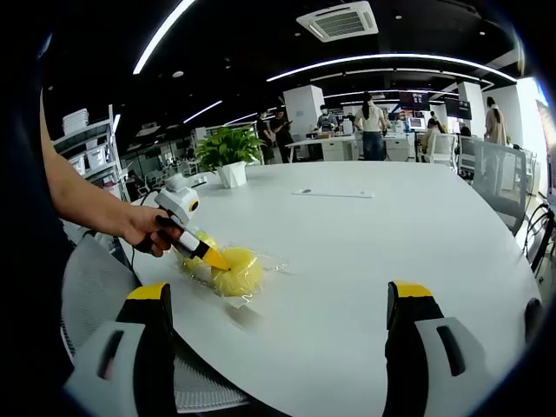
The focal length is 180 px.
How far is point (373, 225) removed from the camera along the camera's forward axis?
1.310 ft

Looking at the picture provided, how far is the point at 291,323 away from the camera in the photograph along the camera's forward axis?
0.201 metres

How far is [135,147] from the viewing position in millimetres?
4457

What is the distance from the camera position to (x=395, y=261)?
0.264 meters

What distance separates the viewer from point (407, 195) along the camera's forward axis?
0.522 m

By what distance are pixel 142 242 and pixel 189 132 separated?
264.47 inches

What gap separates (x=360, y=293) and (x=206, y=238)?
0.333 m

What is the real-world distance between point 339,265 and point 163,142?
262.45 inches

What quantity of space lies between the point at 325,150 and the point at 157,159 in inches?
208.86

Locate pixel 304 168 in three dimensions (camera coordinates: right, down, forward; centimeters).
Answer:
(15.2, -22.2, 108.6)

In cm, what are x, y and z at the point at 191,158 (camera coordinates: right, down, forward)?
(-299.9, -161.2, 562.3)

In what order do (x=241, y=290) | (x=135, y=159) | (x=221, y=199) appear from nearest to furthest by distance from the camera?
(x=241, y=290)
(x=221, y=199)
(x=135, y=159)

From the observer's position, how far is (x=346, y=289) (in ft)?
0.784

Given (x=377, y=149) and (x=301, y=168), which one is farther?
(x=377, y=149)

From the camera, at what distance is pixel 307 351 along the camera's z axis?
15.6 centimetres

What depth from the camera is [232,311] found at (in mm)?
231

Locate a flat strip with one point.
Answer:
(320,193)

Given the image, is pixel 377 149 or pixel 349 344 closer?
pixel 349 344
